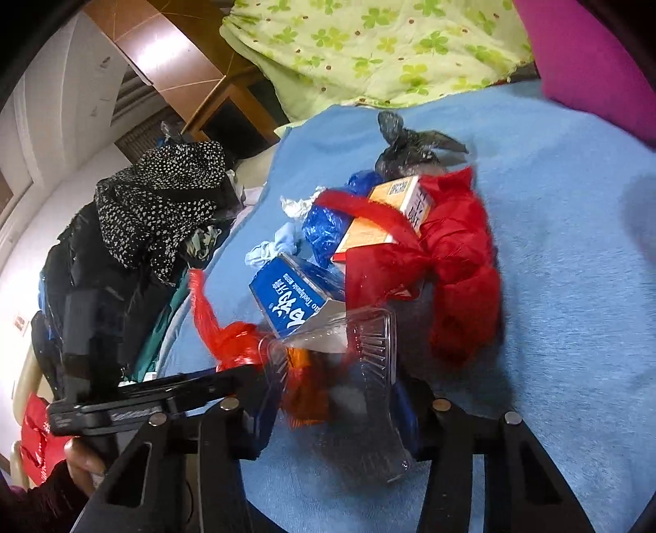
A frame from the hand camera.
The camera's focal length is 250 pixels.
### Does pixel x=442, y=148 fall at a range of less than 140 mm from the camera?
No.

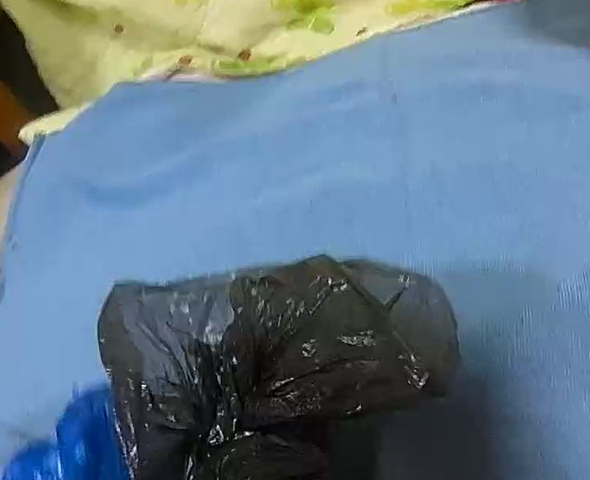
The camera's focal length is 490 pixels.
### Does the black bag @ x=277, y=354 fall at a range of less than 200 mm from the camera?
Yes.

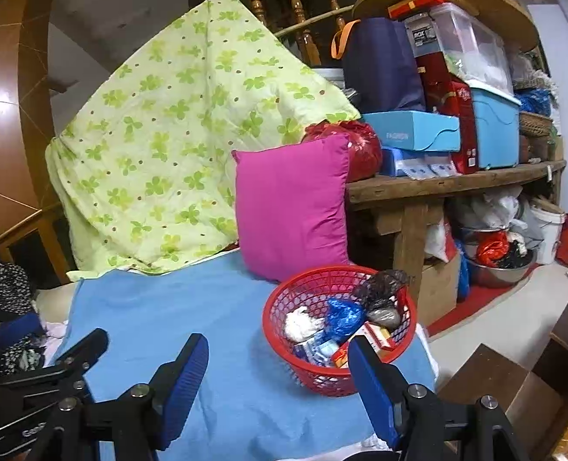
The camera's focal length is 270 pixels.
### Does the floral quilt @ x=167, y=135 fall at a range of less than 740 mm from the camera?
No.

